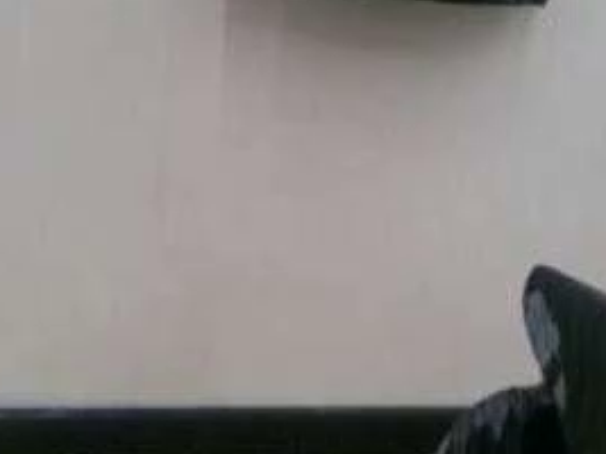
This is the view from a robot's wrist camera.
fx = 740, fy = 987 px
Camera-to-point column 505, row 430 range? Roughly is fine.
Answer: 48 cm
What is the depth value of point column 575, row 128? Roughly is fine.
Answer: 80 cm
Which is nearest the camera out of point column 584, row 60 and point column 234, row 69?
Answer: point column 234, row 69
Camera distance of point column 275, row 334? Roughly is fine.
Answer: 78 cm
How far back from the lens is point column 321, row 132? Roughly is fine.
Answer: 72 cm
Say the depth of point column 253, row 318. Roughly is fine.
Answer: 77 cm
